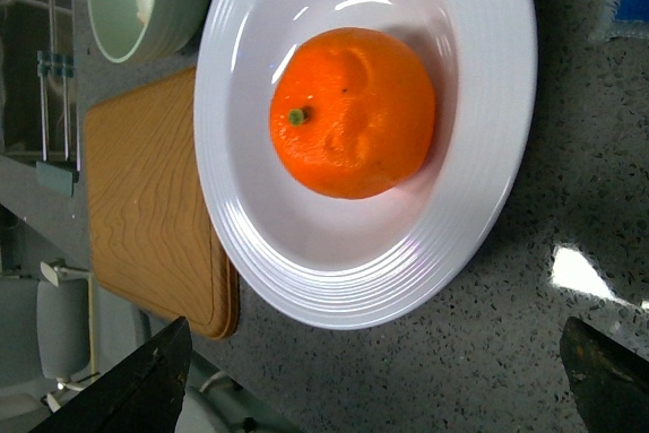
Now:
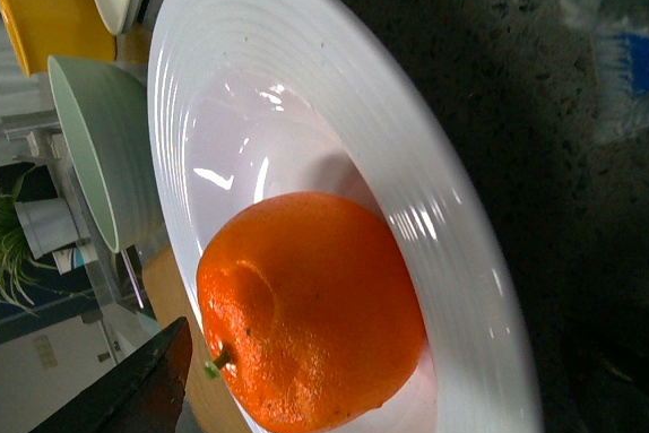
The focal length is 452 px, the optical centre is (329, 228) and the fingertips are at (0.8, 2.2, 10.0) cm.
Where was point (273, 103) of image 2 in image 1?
out of view
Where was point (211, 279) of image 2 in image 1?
[316, 56]
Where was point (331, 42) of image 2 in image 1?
out of view
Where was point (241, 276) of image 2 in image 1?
[349, 56]
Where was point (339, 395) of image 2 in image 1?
[386, 151]
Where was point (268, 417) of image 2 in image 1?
[318, 161]
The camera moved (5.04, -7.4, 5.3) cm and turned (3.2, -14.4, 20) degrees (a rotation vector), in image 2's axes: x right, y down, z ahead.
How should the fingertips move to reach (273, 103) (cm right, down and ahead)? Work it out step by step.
In image 1: out of view, so can't triangulate
Depth ≈ 15.3 cm
Right of the camera = (x - centre x) × depth / focal length = (273 - 329) × 15.3 / 452 = -1.9 cm
Down from the camera = (y - centre y) × depth / focal length = (103 - 228) × 15.3 / 452 = -4.2 cm
From the fingertips = (right, down, depth) - fingertips = (-1.9, -4.2, 15.3) - (0.8, 2.2, 10.0) = (-2.7, -6.4, 5.3) cm
Between the fingers? no
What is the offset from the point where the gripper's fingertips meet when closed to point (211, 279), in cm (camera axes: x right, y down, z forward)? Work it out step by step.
In image 1: (316, 56)
Lens distortion: small
Without the rotation = (316, 56) rotated by (-3.2, 14.4, -20) degrees = (374, 78)
Shift in y = 78 - 279 = -201 px
Pixels from centre = 78 - 228 = -150 px
Depth = (focal length × move down - pixels from centre × move ahead) / shift = (452 × (-7.4) - (-150) × 5.3) / (-201) = (-3344.8 - (-795)) / (-201) = -2549.8 / (-201) = 12.7 cm
Right of the camera = (x - centre x) × depth / focal length = (211 - 329) × 12.7 / 452 = -3.3 cm
Down from the camera = (y - centre y) × depth / focal length = (279 - 228) × 12.7 / 452 = 1.4 cm
From the fingertips = (right, down, depth) - fingertips = (-3.3, 1.4, 12.7) - (0.8, 2.2, 10.0) = (-4.1, -0.8, 2.7) cm
Between the fingers? no
